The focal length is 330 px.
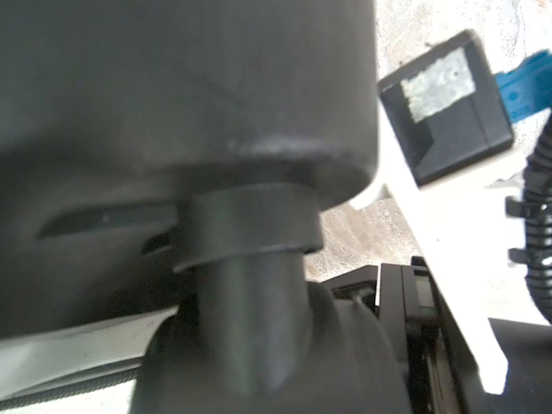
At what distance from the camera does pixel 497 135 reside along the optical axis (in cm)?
8.6

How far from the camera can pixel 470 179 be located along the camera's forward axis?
86 millimetres

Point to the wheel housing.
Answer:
(94, 76)

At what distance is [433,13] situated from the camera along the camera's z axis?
35.6 cm

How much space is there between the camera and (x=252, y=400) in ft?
0.16
